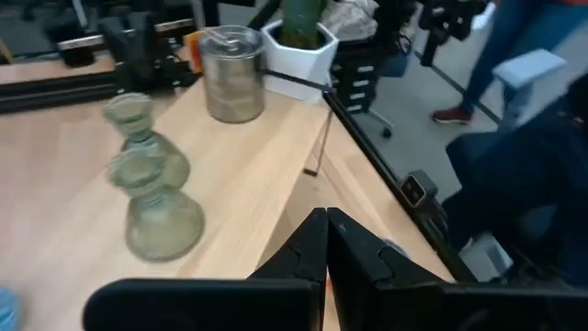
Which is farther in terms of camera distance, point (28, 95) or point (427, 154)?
point (427, 154)

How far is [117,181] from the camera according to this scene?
0.212 metres

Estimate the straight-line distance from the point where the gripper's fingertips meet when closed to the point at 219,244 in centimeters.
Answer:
19.3

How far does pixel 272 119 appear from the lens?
399 mm

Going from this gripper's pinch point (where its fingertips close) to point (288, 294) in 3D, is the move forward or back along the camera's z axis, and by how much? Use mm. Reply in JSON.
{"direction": "back", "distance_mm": 75}

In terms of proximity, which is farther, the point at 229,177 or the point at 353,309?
the point at 229,177

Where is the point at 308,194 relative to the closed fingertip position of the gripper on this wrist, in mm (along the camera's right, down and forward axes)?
(9, 25, 392)

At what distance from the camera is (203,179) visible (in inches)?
12.65

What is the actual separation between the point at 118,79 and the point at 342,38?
59.8 cm

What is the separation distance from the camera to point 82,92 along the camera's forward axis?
0.598 m

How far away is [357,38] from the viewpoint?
87.0 centimetres

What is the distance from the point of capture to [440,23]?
632mm

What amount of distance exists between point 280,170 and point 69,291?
0.217 metres

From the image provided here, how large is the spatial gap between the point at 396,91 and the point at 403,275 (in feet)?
8.101

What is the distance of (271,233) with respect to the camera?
11.34 inches

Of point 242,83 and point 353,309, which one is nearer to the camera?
point 353,309

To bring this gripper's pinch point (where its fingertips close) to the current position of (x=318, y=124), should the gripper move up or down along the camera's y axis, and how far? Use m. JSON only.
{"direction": "up", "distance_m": 0.078}

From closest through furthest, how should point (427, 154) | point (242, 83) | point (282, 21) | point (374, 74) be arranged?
point (242, 83) → point (282, 21) → point (374, 74) → point (427, 154)

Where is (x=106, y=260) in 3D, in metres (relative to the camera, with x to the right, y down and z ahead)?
(-0.164, 0.079, 0.253)

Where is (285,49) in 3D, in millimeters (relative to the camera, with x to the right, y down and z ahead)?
(-21, -217, 540)

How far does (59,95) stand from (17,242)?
32.3 centimetres

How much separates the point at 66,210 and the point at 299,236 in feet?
0.984

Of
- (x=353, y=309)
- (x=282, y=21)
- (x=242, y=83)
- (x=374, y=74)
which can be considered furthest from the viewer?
(x=374, y=74)

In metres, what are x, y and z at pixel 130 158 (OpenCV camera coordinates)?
(-0.122, -0.007, 0.218)

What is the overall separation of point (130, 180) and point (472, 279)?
458 mm

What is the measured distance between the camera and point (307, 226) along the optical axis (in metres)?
0.087

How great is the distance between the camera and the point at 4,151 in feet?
1.641
